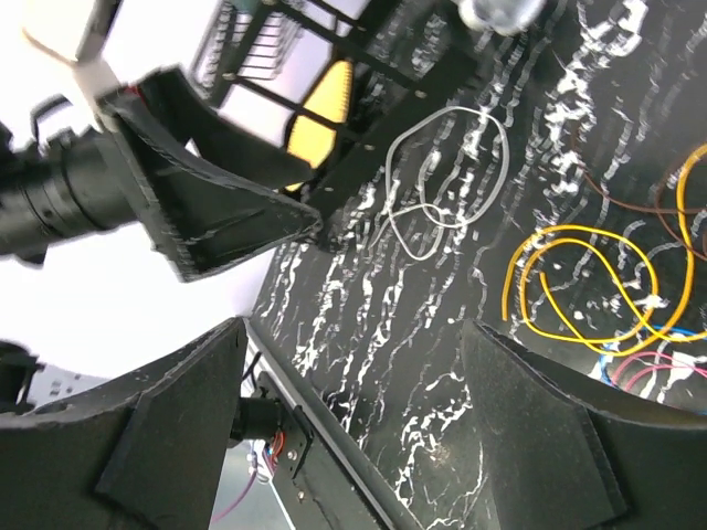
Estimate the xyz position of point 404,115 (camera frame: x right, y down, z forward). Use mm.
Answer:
(55, -181, 507)

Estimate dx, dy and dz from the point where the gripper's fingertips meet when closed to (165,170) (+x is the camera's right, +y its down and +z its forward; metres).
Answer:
(-0.093, -0.068, 0.062)

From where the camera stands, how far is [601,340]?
33.8 centimetres

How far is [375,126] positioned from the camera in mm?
520

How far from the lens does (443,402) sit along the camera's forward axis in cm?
44.7

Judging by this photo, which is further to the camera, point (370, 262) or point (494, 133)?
point (370, 262)

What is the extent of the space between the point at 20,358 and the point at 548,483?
0.55 meters

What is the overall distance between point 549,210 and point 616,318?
11.8cm

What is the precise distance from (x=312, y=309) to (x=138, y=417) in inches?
24.50

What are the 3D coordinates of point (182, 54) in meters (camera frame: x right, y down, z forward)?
(-0.297, -0.365, 0.726)

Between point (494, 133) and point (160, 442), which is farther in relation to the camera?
point (494, 133)

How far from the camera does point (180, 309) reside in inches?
34.35

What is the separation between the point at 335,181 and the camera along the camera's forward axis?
23.58 inches

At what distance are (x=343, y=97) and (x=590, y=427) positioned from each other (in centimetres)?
65.8

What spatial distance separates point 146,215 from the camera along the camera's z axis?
0.705ft

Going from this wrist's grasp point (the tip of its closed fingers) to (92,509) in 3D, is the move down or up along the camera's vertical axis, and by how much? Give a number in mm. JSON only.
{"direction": "down", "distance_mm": 17}

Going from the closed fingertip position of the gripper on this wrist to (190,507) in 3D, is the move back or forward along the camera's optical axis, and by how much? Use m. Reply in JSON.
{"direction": "back", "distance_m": 0.051}

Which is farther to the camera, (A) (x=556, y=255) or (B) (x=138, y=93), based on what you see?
(A) (x=556, y=255)

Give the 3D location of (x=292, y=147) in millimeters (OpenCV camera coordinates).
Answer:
(-123, -228, 806)

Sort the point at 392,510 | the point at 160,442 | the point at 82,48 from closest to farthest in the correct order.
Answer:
the point at 160,442 < the point at 82,48 < the point at 392,510

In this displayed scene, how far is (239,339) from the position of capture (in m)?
0.14

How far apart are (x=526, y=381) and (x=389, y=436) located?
0.44 metres

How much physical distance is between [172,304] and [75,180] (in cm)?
67.0

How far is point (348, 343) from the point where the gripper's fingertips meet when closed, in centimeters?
45.6

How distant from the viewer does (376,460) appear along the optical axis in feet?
1.65

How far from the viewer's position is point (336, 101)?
68.5 cm

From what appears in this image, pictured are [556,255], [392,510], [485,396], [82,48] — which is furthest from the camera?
[392,510]
